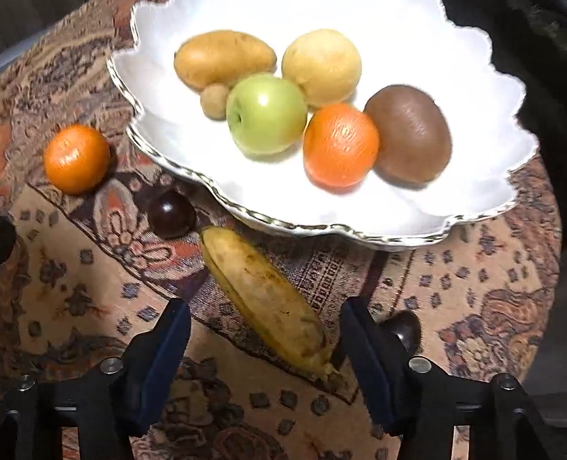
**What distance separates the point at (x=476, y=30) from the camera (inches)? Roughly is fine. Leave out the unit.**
8

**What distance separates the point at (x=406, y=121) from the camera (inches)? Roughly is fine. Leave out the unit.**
6

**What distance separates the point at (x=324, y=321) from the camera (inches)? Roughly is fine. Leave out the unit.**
7

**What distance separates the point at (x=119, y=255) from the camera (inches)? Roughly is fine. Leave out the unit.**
7

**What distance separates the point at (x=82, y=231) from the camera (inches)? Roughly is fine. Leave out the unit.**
7

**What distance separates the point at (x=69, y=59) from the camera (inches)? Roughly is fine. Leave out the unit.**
9

